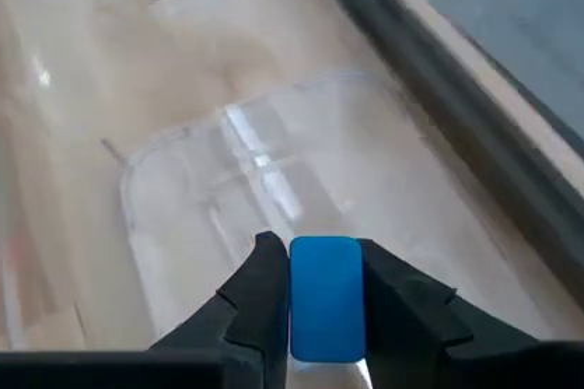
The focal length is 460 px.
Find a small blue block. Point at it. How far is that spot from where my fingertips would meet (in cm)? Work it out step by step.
Where the fingertips would meet: pixel (323, 258), depth ≈ 10.9 cm
Small blue block: pixel (325, 297), depth ≈ 9.2 cm
Ahead = object depth − fingertip depth = 9.2 − 10.9 = -1.7 cm
Right of the fingertips ≈ -0.1 cm
Down from the fingertips ≈ 0.5 cm
Straight-line distance = √(ahead² + right² + down²) = √((-1.7)² + (-0.1)² + 0.5²) = 1.8 cm
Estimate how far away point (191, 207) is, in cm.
21.5
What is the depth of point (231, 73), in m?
0.250
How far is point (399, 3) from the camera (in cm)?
24.2
